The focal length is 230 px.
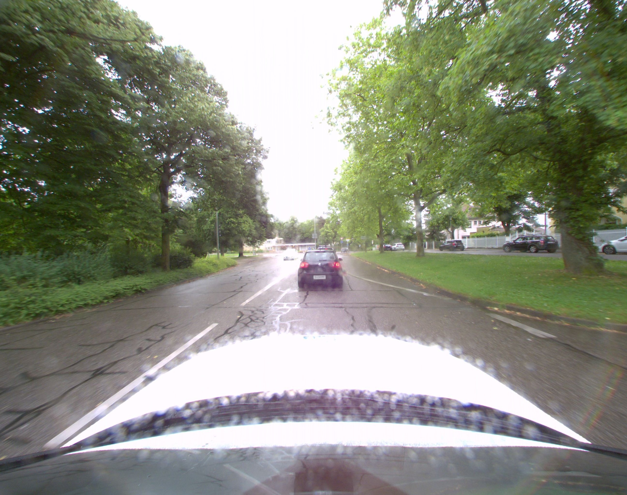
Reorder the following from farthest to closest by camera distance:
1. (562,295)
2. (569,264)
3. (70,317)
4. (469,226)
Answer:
(469,226), (569,264), (70,317), (562,295)

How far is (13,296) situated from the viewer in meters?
5.70

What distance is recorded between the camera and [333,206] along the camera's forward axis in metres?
32.0

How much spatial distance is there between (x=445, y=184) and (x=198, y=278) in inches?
537

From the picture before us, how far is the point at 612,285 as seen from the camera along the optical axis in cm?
607

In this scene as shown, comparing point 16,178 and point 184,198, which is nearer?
point 16,178

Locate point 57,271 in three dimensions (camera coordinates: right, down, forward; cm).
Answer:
(-773, 74, 698)

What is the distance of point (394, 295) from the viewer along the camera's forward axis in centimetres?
755

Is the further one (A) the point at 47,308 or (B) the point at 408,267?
(B) the point at 408,267

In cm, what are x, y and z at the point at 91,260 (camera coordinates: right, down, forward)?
(-816, 52, 846)

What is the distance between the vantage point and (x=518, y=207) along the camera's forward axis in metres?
29.9

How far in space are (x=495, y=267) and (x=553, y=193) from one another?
12.7ft

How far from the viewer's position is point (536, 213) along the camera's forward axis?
8358mm

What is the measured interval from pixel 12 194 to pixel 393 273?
21.7 metres

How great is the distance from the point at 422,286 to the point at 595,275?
4708 mm

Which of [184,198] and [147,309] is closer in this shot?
[147,309]

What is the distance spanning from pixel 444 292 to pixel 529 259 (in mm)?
8478

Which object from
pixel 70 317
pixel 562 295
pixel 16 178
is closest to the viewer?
pixel 562 295

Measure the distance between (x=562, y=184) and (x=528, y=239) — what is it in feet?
59.2

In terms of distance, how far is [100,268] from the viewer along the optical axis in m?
8.66

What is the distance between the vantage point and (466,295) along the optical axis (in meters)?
6.87

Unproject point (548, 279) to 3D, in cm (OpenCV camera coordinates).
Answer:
(725, 102, 738)

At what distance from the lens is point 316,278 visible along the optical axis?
8.48 metres
